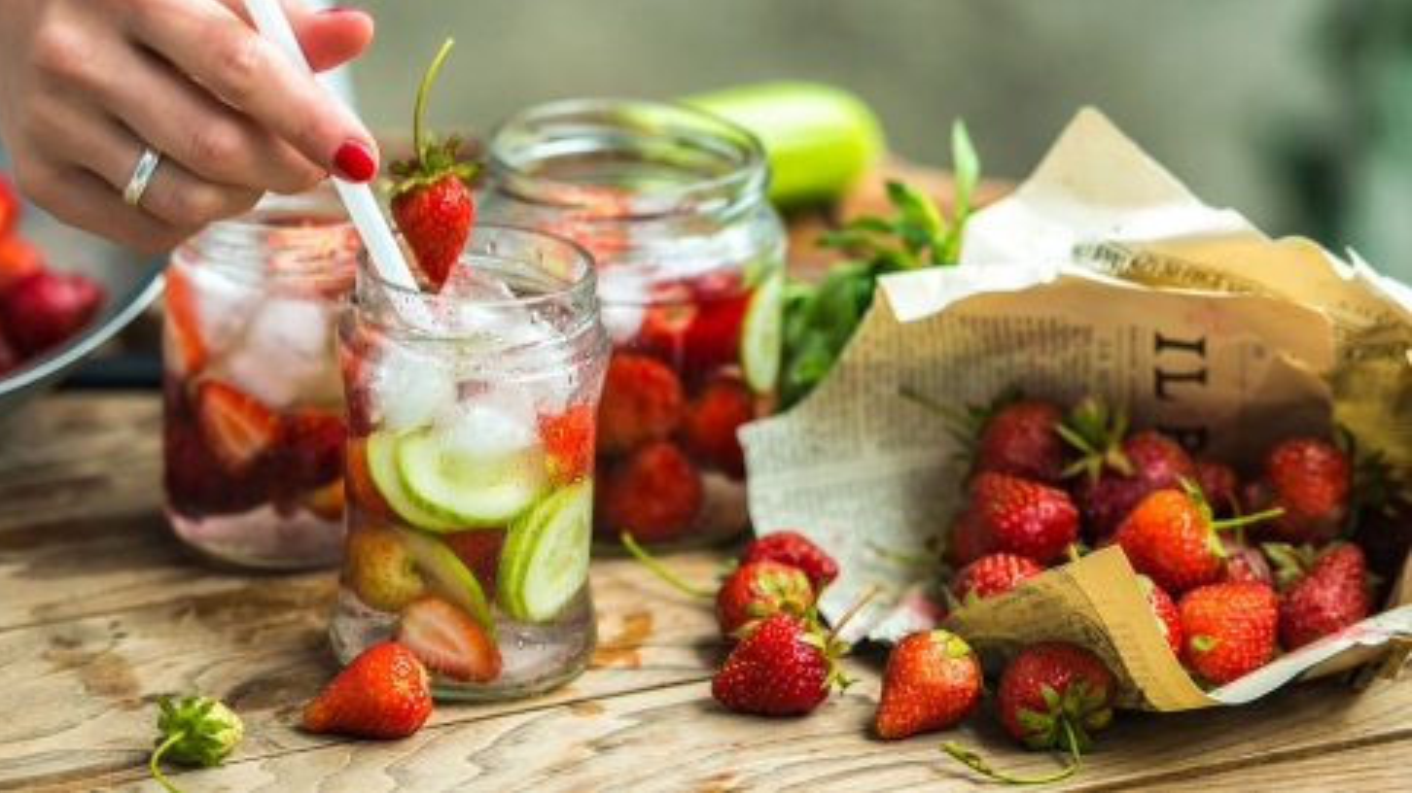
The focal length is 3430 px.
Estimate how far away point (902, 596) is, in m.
0.91
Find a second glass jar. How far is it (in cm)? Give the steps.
Pixel: (660, 298)
Opposite edges: (619, 100), (713, 537)
Size in pixels = √((713 − 619)² + (537 − 100)²) = 447 px
Real size ≈ 12.4 cm
Depth = focal length × real size / size in pixels = 3430 × 12.4 / 447 = 95.1 cm
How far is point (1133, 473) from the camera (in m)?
0.91
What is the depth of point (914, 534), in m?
0.94
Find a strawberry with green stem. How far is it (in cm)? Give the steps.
Pixel: (433, 193)
Opposite edges: (436, 287), (441, 45)
Size in pixels = √((441 − 436)² + (287 − 45)²) = 242 px
Real size ≈ 6.0 cm
Depth = focal length × real size / size in pixels = 3430 × 6.0 / 242 = 85.0 cm
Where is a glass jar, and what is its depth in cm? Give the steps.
Pixel: (471, 465)
Opposite edges: (459, 698), (488, 225)
Size in pixels = √((488 − 459)² + (698 − 225)²) = 474 px
Real size ≈ 11.9 cm
Depth = focal length × real size / size in pixels = 3430 × 11.9 / 474 = 86.1 cm
